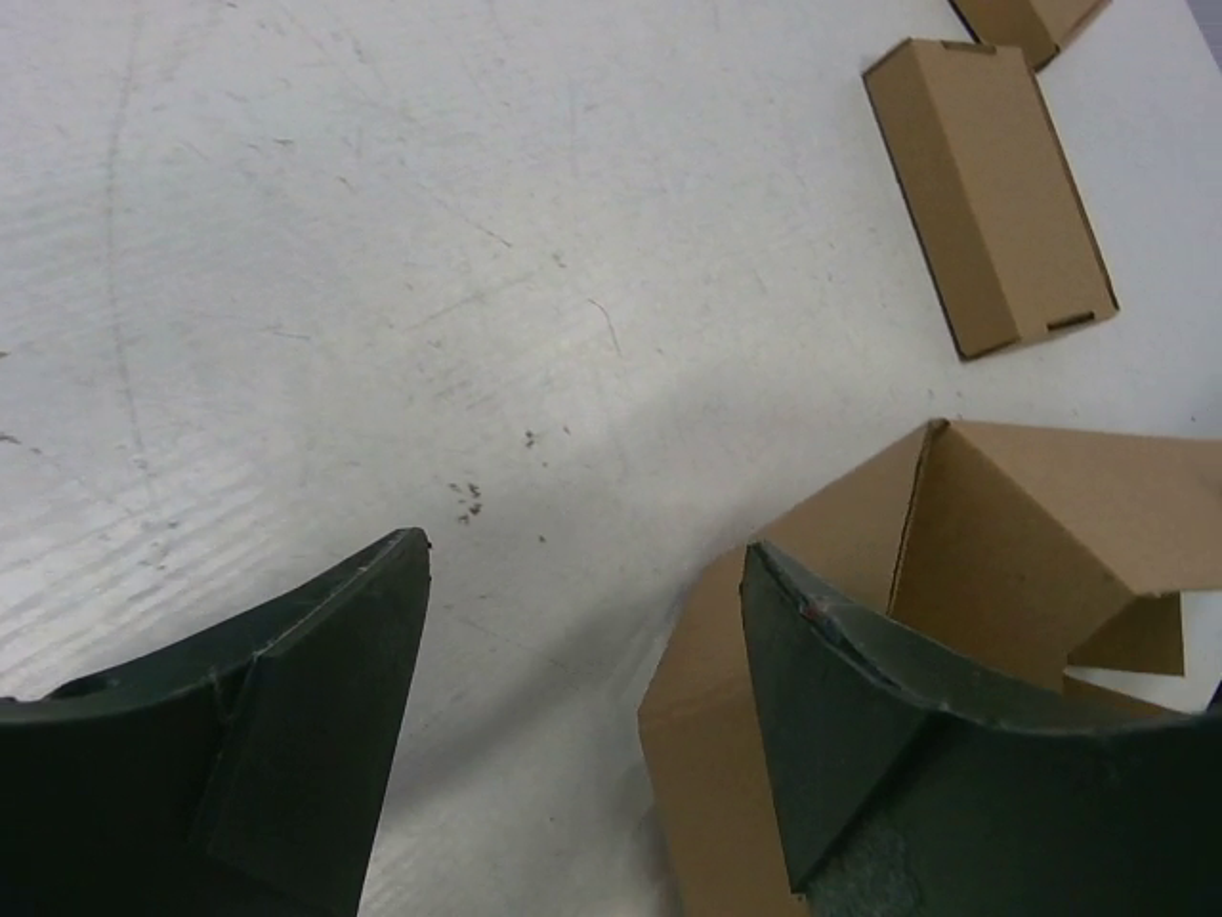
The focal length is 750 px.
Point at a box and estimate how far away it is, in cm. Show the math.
Pixel: (982, 170)
Edge pixels: (937, 42), (1042, 339)
Apparent size = √((1042 − 937)² + (339 − 42)²) = 315 px
Real size ≈ 13.0 cm
Depth = focal length × real size ÷ apparent size = 750 × 13.0 ÷ 315 = 31.0 cm
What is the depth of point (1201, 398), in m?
0.41
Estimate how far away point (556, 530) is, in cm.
21.2
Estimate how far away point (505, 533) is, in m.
0.20
